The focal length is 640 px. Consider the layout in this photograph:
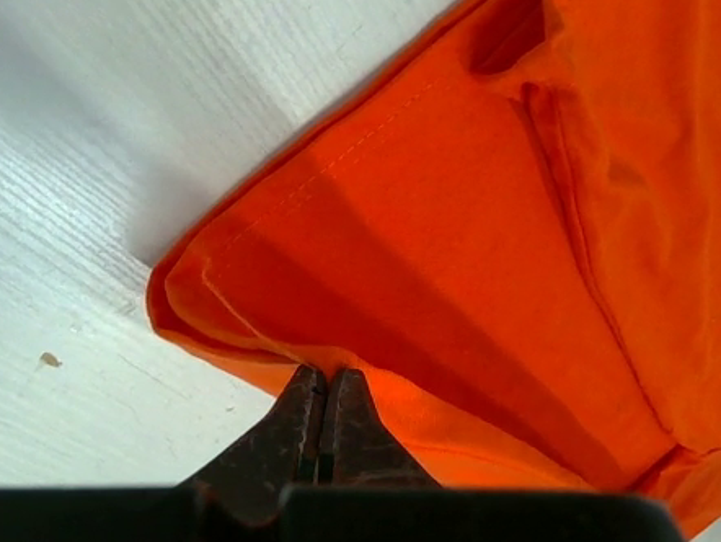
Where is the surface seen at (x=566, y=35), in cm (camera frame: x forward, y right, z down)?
(21.2, 6.7, -7.6)

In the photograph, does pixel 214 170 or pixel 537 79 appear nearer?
pixel 214 170

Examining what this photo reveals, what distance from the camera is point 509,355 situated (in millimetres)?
311

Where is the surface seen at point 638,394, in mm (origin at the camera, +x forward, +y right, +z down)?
(393, 173, 77)

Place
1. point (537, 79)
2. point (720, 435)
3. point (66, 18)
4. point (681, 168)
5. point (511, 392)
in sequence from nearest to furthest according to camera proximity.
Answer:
1. point (66, 18)
2. point (537, 79)
3. point (681, 168)
4. point (511, 392)
5. point (720, 435)

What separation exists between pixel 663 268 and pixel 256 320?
212 millimetres

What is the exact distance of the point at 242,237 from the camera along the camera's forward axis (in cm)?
20.9

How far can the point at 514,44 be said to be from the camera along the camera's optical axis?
0.213 metres

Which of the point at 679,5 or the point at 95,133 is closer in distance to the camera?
the point at 95,133

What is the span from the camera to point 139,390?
0.737ft

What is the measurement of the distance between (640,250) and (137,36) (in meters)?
0.240

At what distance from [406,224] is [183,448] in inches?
4.86

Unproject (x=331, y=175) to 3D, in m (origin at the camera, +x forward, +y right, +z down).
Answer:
(0.212, -0.009, -0.031)

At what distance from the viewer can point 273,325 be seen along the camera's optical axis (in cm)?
23.3

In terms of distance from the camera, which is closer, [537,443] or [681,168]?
[681,168]

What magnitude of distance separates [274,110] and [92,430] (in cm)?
13.0

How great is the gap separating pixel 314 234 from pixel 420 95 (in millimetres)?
57

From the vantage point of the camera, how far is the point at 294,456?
0.091 metres

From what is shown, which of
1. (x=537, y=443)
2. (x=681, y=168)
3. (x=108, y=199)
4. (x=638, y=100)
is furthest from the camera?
(x=537, y=443)

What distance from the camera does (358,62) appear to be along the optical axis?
19.6 cm

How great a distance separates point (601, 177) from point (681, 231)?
85mm

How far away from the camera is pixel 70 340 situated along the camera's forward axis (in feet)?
0.663

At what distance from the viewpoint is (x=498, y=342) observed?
11.86 inches
